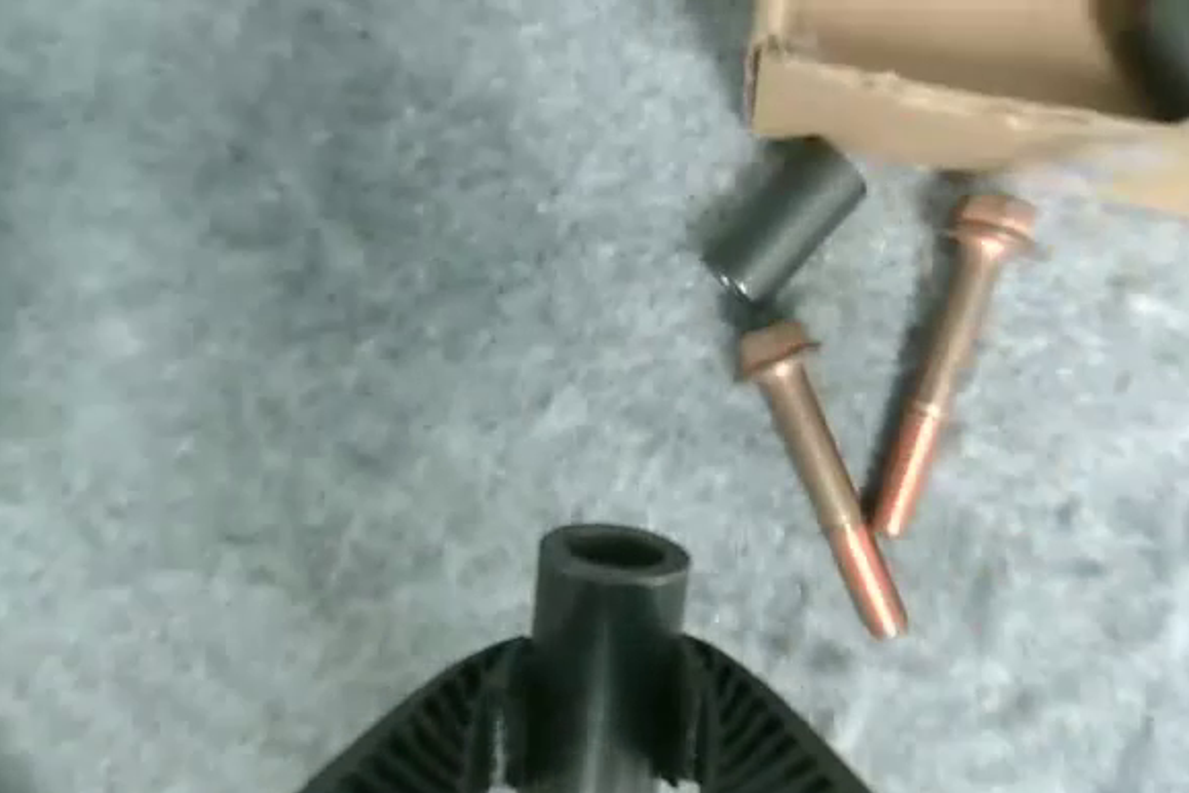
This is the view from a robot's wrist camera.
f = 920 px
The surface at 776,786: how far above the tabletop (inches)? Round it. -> Its height is 5 in.
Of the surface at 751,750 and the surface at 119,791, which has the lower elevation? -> The surface at 119,791 is lower.
